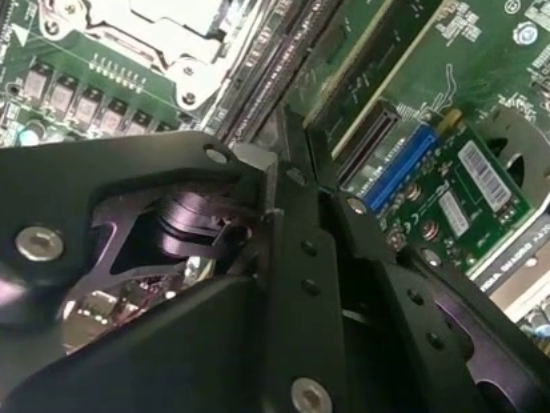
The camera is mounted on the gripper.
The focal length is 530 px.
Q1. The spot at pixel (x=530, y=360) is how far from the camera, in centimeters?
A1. 10.6 cm

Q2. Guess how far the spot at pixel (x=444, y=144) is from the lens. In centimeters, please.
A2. 19.2 cm

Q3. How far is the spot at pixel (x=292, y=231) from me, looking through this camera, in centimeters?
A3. 10.1 cm

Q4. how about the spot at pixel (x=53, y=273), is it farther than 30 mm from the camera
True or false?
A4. true

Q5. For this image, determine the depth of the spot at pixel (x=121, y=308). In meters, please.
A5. 0.248 m

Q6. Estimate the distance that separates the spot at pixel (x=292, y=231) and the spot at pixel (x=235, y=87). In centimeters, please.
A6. 10.9 cm

